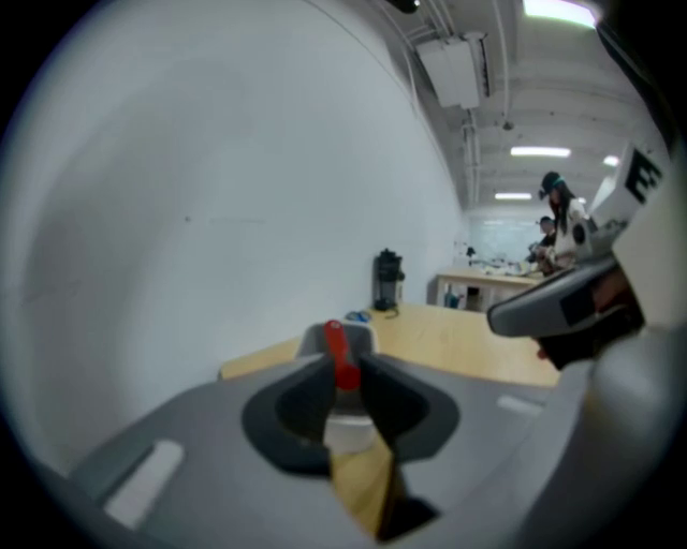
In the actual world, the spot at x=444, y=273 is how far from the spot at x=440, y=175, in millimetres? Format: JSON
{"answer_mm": 1336}

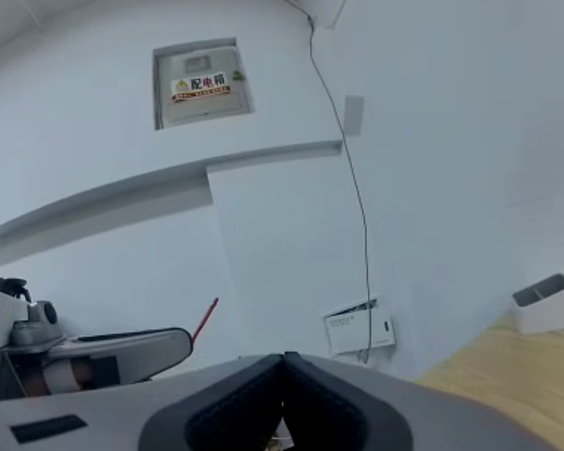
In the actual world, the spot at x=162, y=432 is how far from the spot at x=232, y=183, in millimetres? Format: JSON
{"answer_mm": 951}

